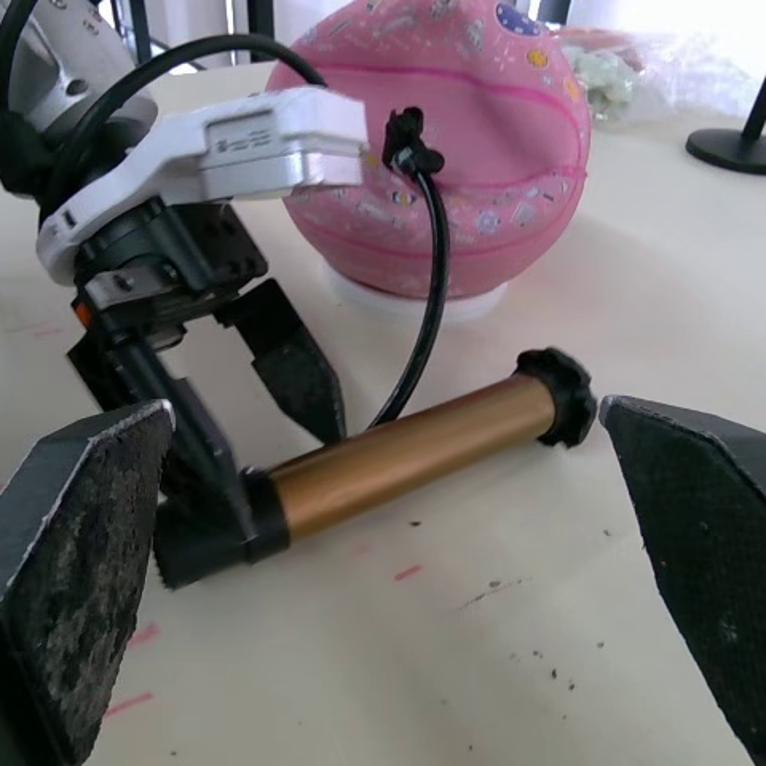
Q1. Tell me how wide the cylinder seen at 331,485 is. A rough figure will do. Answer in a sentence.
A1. I'd estimate 0.03 meters.

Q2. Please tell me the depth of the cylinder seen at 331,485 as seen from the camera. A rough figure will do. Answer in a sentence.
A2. It's roughly 0.23 meters from the lens.

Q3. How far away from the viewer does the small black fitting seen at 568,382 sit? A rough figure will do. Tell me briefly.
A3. Maybe 0.27 meters.

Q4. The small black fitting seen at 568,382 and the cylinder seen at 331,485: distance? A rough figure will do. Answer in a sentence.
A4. They're about 0.12 meters apart.

